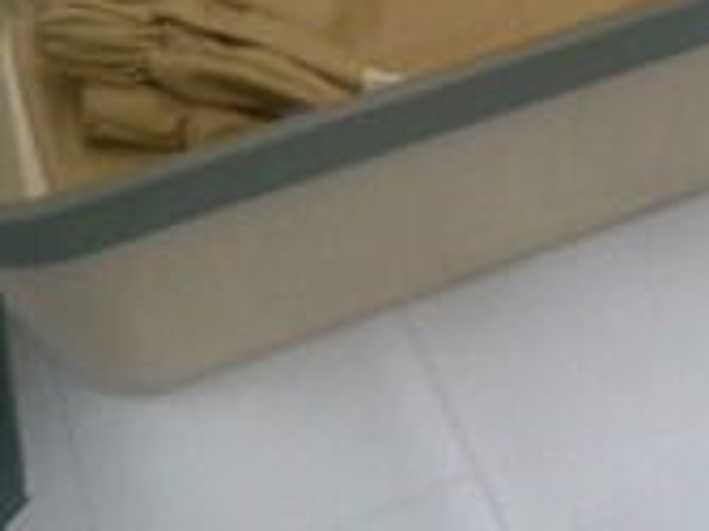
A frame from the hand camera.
Input: The spot at [133, 163] and the spot at [562, 197]: which one is nearer to the camera?
A) the spot at [562, 197] B) the spot at [133, 163]
Output: A
Input: what is distance of the spot at [409, 499] to the camera
A) 40 cm B) 22 cm
Output: B
Input: Report the point-to-point distance between the spot at [588, 465] and the spot at [469, 265].
A) 6 cm B) 3 cm
Output: A
Input: camera to the spot at [473, 452] distance pls
A) 23 cm B) 50 cm
Output: A
